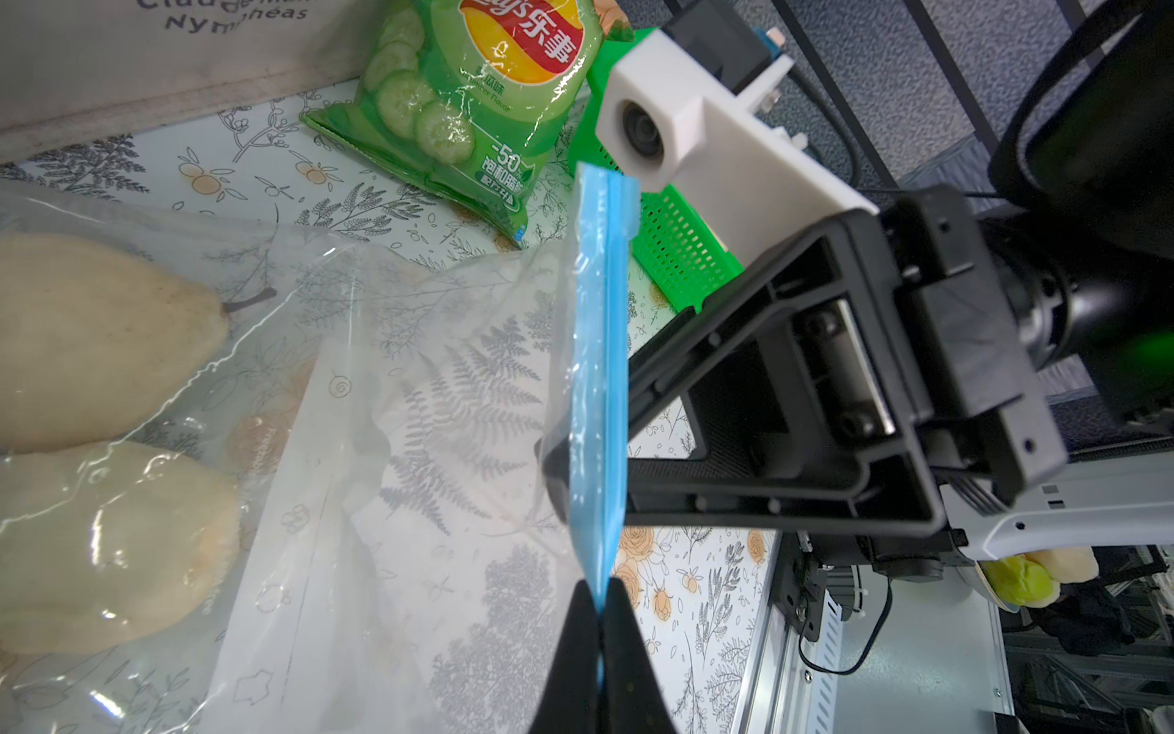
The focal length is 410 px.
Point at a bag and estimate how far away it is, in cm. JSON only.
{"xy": [474, 72], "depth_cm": 27.1}
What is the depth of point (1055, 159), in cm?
12.8
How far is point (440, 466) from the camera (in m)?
0.260
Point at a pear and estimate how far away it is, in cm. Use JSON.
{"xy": [112, 329], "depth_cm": 15.8}
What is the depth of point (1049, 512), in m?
0.345
